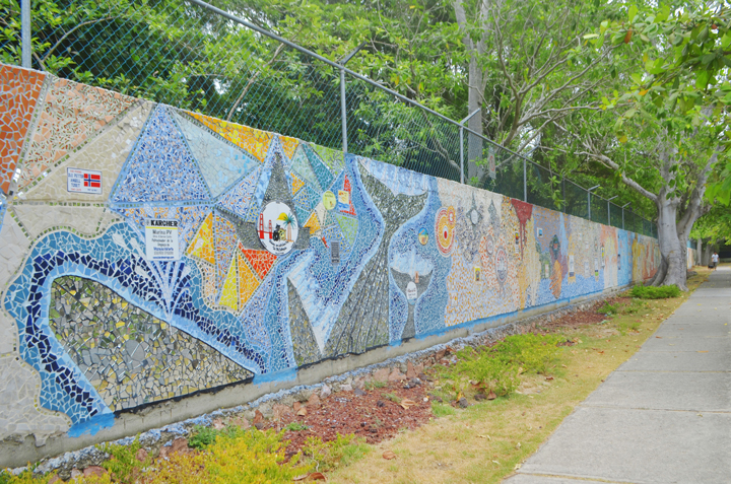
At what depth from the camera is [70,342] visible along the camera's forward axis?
2.97m

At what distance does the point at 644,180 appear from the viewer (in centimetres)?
1819

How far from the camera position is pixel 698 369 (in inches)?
234

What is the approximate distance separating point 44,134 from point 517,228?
27.2ft

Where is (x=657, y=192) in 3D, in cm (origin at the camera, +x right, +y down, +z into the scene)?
(1047, -179, 1836)

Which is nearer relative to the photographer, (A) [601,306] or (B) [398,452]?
(B) [398,452]

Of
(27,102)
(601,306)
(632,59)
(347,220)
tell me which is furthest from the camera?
(601,306)

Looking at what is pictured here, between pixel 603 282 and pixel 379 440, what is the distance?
555 inches

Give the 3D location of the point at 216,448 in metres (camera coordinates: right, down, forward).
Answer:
(-0.87, 1.21, 3.00)

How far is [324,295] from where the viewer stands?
4934 mm

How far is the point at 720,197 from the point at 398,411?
3032 mm

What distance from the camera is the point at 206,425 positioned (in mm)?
3643

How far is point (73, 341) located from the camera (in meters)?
2.99

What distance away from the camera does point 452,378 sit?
547cm

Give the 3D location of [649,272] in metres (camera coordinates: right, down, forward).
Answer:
(14.06, 1.51, 25.34)

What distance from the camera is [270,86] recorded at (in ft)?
15.9

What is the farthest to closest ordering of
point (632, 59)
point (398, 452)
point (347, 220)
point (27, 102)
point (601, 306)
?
point (601, 306) → point (632, 59) → point (347, 220) → point (398, 452) → point (27, 102)

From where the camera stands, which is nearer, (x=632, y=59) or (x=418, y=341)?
(x=418, y=341)

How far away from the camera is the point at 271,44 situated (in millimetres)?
5586

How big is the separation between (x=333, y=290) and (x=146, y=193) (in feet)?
7.04

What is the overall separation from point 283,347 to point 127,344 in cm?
144

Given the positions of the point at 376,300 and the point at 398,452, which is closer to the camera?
the point at 398,452

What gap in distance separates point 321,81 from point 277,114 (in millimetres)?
708
